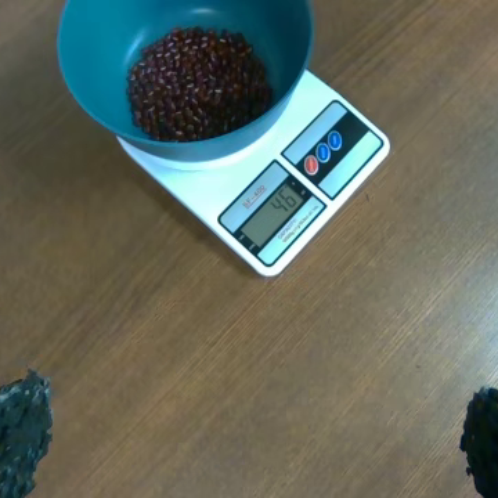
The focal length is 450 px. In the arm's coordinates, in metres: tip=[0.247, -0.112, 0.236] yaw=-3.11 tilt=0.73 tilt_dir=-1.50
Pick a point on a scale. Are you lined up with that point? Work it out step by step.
Scale: at (354, 152)
Going straight down, the gripper lands at: (276, 386)
Offset right in the image ~ 0.064 m
Offset up in the image ~ 0.181 m
Image right, in the arm's axes = (cos(yaw), sin(yaw)) = (cos(-3.11), sin(-3.11)) = (-1.000, -0.032)
Image up, in the arm's axes = (-sin(yaw), cos(yaw)) = (0.032, -1.000)
Move = offset right * image right + offset up * image up = 0.064 * (-1.000, -0.032) + 0.181 * (0.032, -1.000) = (-0.058, -0.183) m
New position = tip + move = (0.247, -0.112) + (-0.058, -0.183) = (0.189, -0.295) m
Length of the move = sqrt((-0.058)**2 + (-0.183)**2) = 0.192 m
Lined up (within 0.02 m)? 0.192 >= 0.02, so no
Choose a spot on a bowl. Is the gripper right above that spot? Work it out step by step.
Bowl: at (91, 56)
Going straight down, the gripper lands at: (276, 386)
Offset right in the image ~ -0.130 m
Offset up in the image ~ 0.227 m
Image right, in the arm's axes = (cos(yaw), sin(yaw)) = (cos(-3.11), sin(-3.11)) = (-1.000, -0.032)
Image up, in the arm's axes = (-sin(yaw), cos(yaw)) = (0.032, -1.000)
Move = offset right * image right + offset up * image up = -0.130 * (-1.000, -0.032) + 0.227 * (0.032, -1.000) = (0.137, -0.223) m
New position = tip + move = (0.247, -0.112) + (0.137, -0.223) = (0.384, -0.335) m
Length of the move = sqrt(0.137**2 + (-0.223)**2) = 0.262 m
Lined up (within 0.02 m)? 0.262 >= 0.02, so no
